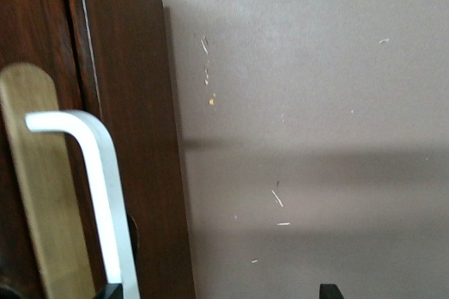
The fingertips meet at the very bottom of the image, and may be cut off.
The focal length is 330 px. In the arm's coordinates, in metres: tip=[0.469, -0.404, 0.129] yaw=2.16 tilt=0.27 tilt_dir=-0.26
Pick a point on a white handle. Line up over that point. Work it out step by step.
White handle: at (103, 205)
Spot straight below the gripper: (261, 197)
Offset right in the picture: about -0.043 m
Offset up in the picture: about 0.053 m (measured in the arm's xy plane; from this camera angle, the point appears below the landing spot)
Picture right, in the arm's axes = (cos(yaw), sin(yaw)) = (cos(2.16), sin(2.16)) = (-0.556, 0.831)
Picture up, in the arm's axes = (-sin(yaw), cos(yaw)) = (-0.831, -0.556)
Move = offset right * picture right + offset up * picture up = -0.043 * (-0.556, 0.831) + 0.053 * (-0.831, -0.556) = (-0.020, -0.065) m
New position = tip + move = (0.469, -0.404) + (-0.020, -0.065) = (0.449, -0.469) m
Length of the move = sqrt((-0.020)^2 + (-0.065)^2) = 0.068 m
Lined up before moving (within 0.02 m)? 0.068 >= 0.02, so no
